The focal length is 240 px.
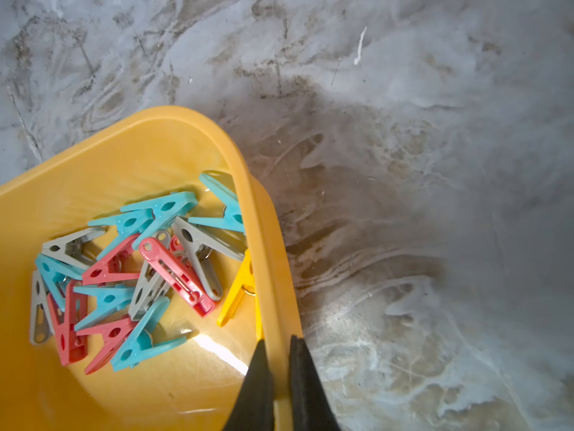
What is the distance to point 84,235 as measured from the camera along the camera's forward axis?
0.175m

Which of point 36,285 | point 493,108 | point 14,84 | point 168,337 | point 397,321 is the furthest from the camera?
point 14,84

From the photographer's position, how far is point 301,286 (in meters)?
0.154

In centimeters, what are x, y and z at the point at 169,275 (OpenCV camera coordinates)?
(-7.0, 3.3, 14.3)

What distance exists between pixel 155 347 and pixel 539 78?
0.250 m

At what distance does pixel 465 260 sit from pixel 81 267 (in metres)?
0.247

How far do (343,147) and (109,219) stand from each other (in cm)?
16.4

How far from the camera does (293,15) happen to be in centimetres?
14.0

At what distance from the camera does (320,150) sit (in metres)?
0.143

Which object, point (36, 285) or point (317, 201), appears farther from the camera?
point (36, 285)

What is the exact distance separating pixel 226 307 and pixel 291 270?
4.4cm

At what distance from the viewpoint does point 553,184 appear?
114mm

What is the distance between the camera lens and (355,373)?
0.149 meters

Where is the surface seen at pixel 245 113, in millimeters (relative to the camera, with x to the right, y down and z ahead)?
(-27, -61, 155)

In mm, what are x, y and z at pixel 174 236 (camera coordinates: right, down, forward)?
(-72, 12, 152)

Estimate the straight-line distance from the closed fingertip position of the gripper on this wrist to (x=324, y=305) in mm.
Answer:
61

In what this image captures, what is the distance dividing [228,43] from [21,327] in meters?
0.257

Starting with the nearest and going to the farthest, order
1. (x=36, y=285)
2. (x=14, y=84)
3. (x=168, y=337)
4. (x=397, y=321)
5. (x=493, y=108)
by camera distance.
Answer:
(x=493, y=108) → (x=397, y=321) → (x=168, y=337) → (x=36, y=285) → (x=14, y=84)

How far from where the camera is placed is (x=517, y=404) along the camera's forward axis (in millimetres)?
127

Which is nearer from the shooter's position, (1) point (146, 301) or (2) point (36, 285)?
(1) point (146, 301)

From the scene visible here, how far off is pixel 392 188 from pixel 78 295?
22.8 cm

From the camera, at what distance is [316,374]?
2.92 inches

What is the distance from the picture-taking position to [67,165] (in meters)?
0.123

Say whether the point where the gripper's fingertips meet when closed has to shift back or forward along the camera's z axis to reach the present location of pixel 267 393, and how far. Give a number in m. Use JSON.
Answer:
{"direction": "back", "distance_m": 0.027}

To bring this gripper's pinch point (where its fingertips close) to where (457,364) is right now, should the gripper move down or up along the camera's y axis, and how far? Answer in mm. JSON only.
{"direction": "down", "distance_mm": 25}

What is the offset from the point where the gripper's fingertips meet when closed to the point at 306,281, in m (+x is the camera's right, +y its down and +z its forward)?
(0.013, -0.012, 0.057)
